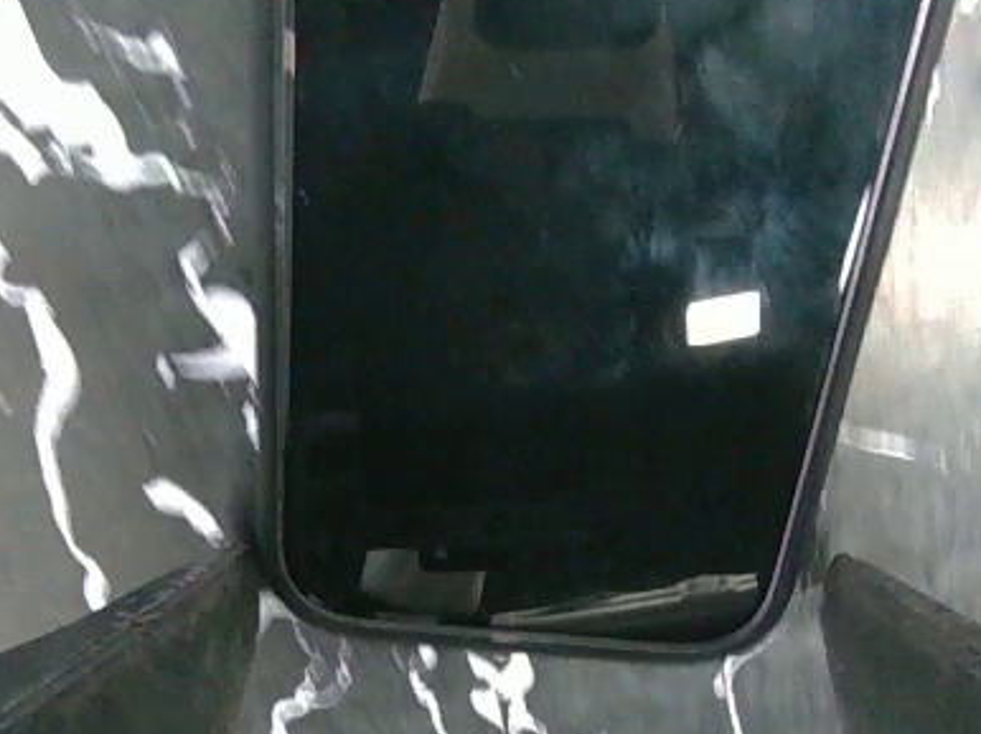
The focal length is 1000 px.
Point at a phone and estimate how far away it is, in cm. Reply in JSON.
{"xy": [601, 87], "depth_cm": 12.2}
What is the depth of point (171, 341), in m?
0.135
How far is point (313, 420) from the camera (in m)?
0.140
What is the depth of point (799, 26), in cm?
11.9
